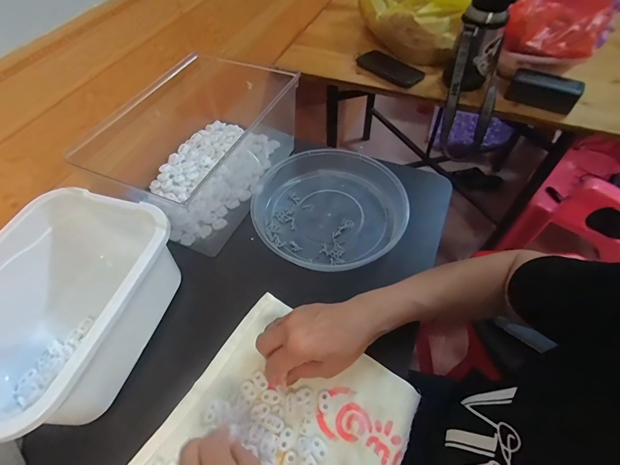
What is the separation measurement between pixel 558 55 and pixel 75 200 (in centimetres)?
92.8

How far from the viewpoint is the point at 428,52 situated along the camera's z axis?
2.572ft

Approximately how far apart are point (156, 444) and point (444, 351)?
0.958 meters

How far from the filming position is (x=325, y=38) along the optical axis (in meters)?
0.937

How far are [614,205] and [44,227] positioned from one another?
4.201 ft

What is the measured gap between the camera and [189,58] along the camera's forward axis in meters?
0.553

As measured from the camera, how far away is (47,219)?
424mm

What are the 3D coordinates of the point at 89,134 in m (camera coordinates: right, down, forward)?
(-0.306, -0.136, 0.457)

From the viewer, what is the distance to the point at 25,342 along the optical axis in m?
0.418

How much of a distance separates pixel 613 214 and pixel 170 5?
4.072 feet

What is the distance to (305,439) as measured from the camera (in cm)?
35.0

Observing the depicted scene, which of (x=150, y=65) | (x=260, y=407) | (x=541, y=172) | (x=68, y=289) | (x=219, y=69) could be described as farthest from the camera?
(x=541, y=172)

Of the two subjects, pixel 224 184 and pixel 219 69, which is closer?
pixel 224 184

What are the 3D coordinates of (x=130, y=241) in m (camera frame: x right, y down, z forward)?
(-0.251, 0.012, 0.462)

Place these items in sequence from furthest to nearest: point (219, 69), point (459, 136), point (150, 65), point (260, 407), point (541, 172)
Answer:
point (459, 136), point (541, 172), point (219, 69), point (150, 65), point (260, 407)

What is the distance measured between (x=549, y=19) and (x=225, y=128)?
731mm

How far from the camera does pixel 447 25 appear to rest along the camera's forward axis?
30.31 inches

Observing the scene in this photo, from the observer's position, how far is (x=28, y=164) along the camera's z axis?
40.2cm

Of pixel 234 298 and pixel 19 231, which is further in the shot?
pixel 234 298

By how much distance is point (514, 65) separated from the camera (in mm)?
710

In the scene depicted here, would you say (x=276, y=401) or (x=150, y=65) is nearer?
(x=276, y=401)

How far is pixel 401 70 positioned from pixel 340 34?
21.5 cm

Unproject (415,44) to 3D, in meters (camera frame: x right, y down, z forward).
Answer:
(0.254, -0.452, 0.797)
